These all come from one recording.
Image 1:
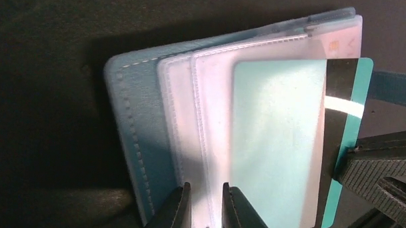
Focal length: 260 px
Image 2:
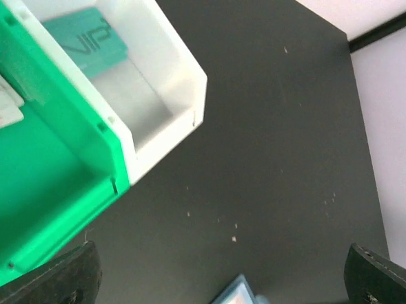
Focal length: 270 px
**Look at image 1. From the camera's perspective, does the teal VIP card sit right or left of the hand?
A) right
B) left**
A

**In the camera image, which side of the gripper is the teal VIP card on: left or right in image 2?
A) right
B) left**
B

